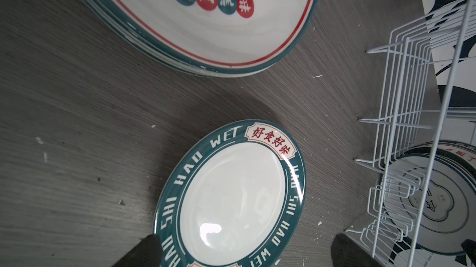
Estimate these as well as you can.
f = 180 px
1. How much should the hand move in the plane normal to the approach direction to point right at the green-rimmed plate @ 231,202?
It's 1.1 cm left and 4.3 cm down.
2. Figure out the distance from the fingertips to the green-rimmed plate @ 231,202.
The green-rimmed plate @ 231,202 is 8.8 cm away.
